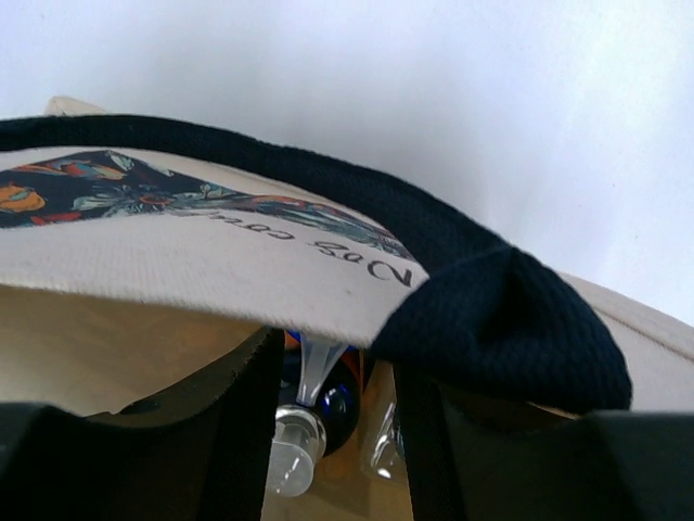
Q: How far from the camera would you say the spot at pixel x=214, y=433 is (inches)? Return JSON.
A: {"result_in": 2.6}
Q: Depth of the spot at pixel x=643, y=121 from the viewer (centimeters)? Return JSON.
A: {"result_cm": 30.2}
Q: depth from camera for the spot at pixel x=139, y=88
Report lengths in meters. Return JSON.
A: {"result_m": 0.299}
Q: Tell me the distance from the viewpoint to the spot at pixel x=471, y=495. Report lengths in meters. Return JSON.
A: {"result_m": 0.061}
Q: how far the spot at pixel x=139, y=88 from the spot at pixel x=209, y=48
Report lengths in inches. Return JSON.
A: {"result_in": 2.3}
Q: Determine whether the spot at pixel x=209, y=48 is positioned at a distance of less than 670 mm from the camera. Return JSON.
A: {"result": true}
